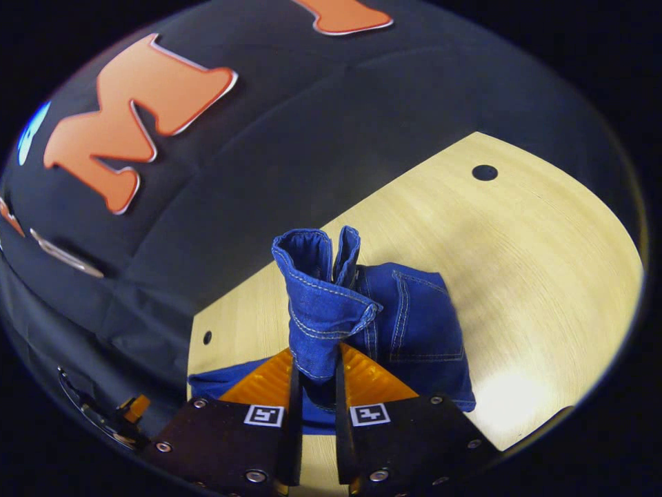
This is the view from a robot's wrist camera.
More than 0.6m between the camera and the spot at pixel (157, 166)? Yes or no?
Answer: no
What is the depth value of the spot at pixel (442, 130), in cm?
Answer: roughly 39.8cm
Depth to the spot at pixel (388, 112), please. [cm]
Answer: roughly 33.1cm
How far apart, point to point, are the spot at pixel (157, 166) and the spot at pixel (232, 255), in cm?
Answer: roughly 30.6cm
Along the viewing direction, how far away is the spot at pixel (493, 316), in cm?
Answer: roughly 21.9cm
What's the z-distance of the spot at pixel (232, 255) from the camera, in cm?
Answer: roughly 50.5cm
